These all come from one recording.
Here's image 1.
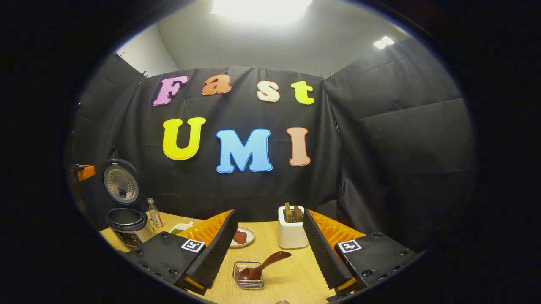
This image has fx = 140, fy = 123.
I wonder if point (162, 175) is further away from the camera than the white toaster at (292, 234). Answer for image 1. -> yep
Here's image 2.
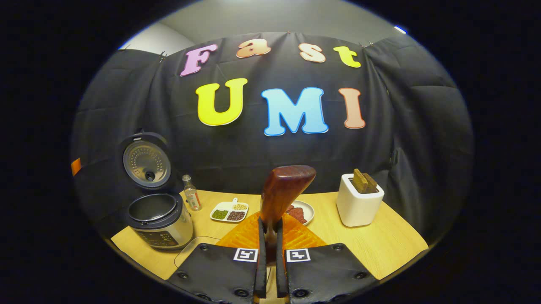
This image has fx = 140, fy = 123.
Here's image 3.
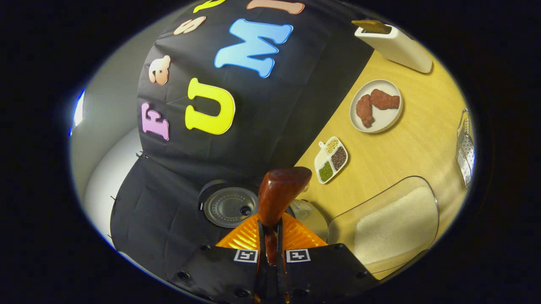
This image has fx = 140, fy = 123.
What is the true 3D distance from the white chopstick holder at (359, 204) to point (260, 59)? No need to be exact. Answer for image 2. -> Estimated: 101 cm.
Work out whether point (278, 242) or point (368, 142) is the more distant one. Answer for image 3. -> Point (368, 142), it's more distant.
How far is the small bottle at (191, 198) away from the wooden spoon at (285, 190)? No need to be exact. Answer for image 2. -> 60 cm
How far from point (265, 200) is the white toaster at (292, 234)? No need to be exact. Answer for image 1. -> Around 46 cm.
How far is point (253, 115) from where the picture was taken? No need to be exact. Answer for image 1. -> Around 93 cm.
